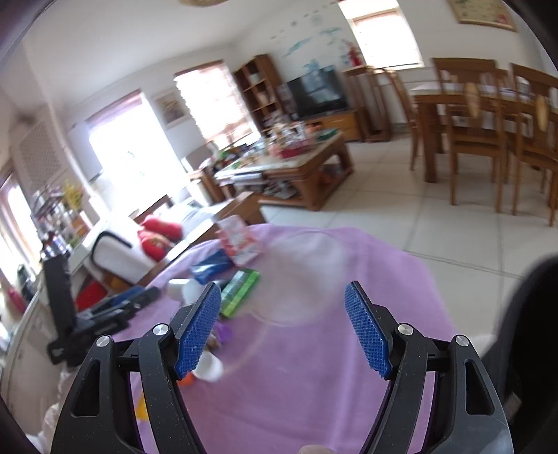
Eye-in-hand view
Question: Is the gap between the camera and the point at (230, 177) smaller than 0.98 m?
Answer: No.

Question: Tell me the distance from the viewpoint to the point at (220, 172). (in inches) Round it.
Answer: 98 in.

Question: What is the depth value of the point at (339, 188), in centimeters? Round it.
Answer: 195 cm.

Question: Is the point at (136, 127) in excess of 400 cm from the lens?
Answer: No.

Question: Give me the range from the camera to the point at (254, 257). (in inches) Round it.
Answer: 14 in.

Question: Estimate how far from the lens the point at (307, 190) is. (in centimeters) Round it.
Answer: 170 cm.

